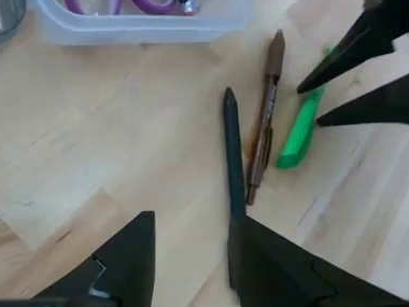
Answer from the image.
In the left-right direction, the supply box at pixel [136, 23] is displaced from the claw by 23 mm left.
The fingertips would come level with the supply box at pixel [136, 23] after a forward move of 92 mm.
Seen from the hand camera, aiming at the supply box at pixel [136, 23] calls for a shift up.
